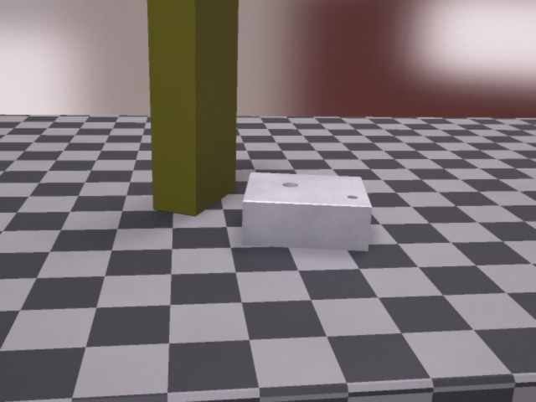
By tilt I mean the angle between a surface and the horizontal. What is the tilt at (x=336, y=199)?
0 deg.
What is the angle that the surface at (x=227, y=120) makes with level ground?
90 deg.
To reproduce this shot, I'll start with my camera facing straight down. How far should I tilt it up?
72 deg.
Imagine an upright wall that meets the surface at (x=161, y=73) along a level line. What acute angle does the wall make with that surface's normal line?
90 deg.
